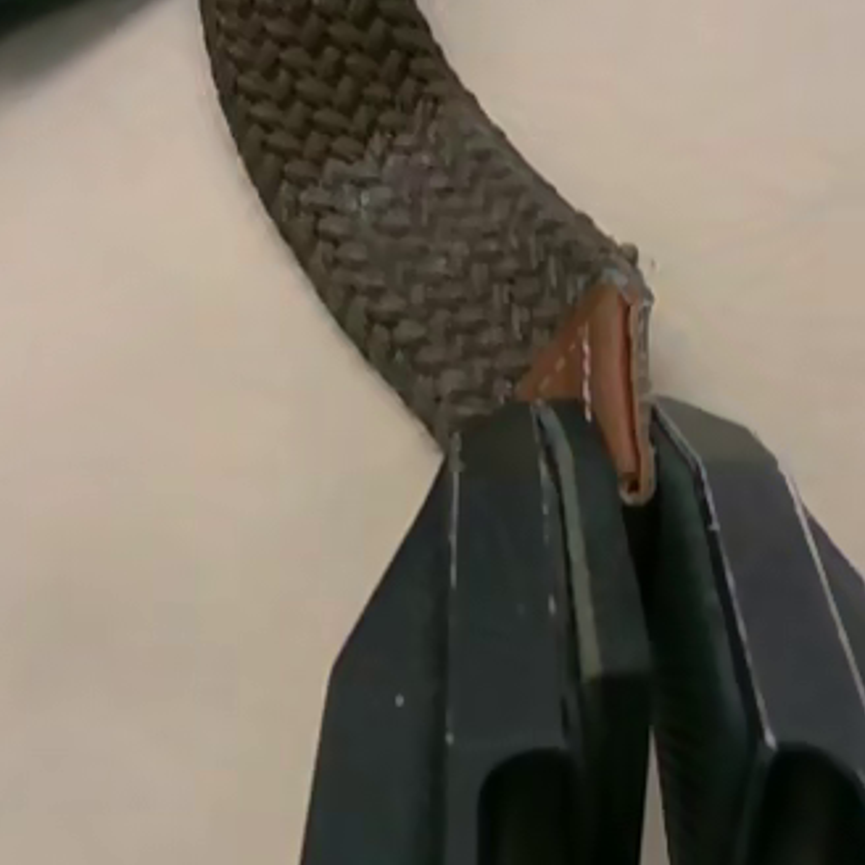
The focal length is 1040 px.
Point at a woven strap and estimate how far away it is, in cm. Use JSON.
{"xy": [483, 294], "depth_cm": 13.3}
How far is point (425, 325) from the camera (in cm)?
13.4
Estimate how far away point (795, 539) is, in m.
0.069
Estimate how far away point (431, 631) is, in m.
0.064
